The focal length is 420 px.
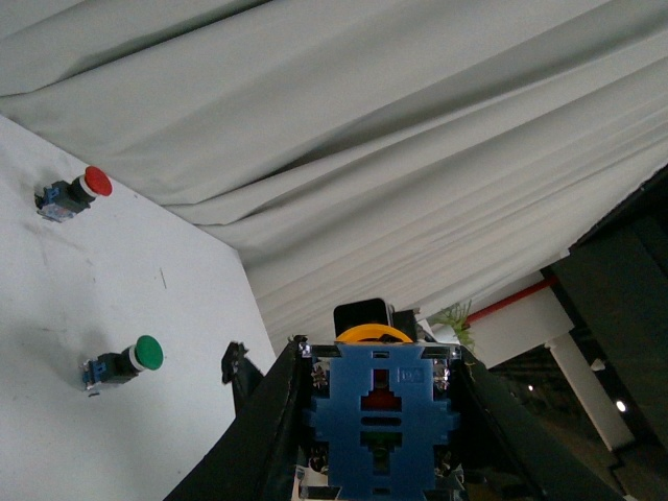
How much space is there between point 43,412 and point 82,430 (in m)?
0.044

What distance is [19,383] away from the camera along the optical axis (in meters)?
0.360

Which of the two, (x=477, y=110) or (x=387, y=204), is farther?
(x=387, y=204)

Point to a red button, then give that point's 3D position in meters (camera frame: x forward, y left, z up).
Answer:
(74, 193), at (0.473, 0.298, 0.072)

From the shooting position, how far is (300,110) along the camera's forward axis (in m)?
0.639

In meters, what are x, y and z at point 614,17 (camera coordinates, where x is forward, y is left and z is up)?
(0.700, -0.475, 0.406)

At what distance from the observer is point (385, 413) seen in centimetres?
8.2

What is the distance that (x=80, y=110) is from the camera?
503mm

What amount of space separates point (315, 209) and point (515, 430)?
0.872 m

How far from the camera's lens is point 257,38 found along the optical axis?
1.608ft

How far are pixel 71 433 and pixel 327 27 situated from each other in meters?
0.526

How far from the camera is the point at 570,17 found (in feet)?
2.137

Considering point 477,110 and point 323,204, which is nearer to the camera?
point 477,110

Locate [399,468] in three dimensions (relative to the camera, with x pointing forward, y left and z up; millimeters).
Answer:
(80, -13, -41)

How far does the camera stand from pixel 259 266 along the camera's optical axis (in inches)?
44.28

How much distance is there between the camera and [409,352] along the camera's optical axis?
0.277ft

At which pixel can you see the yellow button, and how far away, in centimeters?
[378, 418], 8.4 centimeters

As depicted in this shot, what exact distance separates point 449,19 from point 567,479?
2.105 feet

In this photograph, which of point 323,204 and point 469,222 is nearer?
point 323,204
